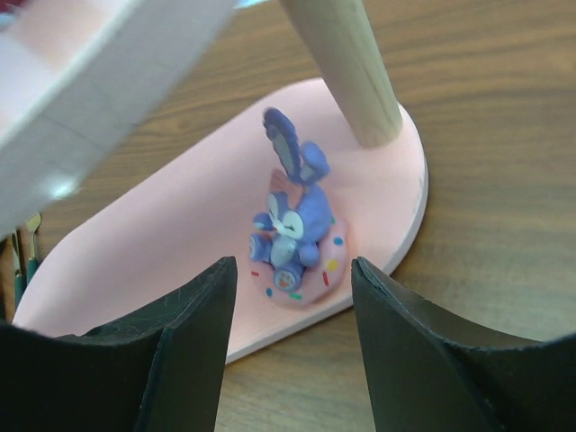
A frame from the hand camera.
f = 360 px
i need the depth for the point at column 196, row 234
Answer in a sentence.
The point at column 196, row 234 appears at a camera distance of 10.5 inches.

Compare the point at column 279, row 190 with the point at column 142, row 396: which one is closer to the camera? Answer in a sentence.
Between the point at column 142, row 396 and the point at column 279, row 190, the nearer to the camera turns out to be the point at column 142, row 396.

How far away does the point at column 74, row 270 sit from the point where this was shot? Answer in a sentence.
Looking through the camera, the point at column 74, row 270 is about 12.6 inches away.

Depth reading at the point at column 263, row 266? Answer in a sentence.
Seen from the camera, the point at column 263, row 266 lies at a depth of 7.8 inches.

